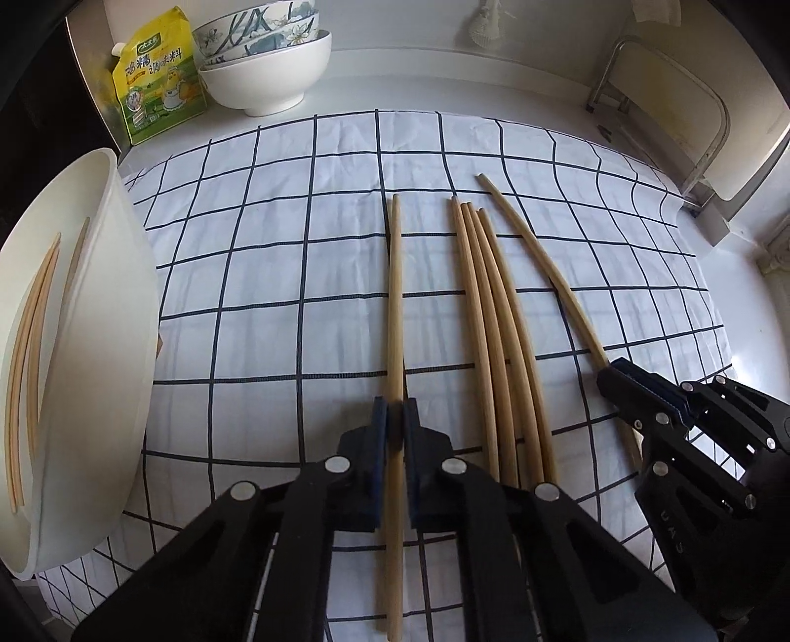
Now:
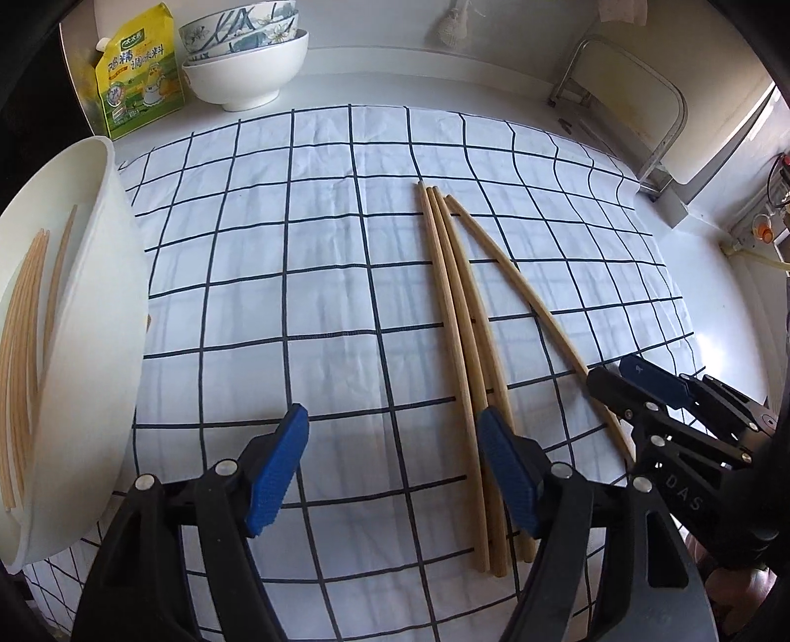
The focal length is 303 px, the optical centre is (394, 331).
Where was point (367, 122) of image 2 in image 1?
[395, 129]
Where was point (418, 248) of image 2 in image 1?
[451, 275]
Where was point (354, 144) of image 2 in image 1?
[382, 154]
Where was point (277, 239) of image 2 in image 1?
[295, 261]
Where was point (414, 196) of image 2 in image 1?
[447, 213]
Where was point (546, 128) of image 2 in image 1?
[587, 136]
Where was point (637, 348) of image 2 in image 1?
[676, 382]
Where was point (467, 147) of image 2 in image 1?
[505, 157]
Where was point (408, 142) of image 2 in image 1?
[440, 151]
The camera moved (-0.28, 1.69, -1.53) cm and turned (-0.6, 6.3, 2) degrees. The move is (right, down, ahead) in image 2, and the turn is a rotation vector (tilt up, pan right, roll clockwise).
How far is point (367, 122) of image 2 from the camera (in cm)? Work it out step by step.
Same point in image 1: (395, 129)
Lens distortion: too large to triangulate
Depth by eye ≈ 20.0 cm
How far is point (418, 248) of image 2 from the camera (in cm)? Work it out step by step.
Same point in image 1: (451, 275)
Lens distortion: small
Without the rotation = (451, 275) rotated by (0.6, -6.3, -2) degrees = (415, 271)
Parallax in y = 271 − 248 = 23 px
Pixels from centre = 271 − 331 = -60 px
Depth = (focal length × move down − pixels from centre × move ahead) ÷ parallax = (303 × 1.69 − (-60) × (-1.53)) ÷ 23 = (512.07 − 91.8) ÷ 23 = 420.27 ÷ 23 = 18.3 cm
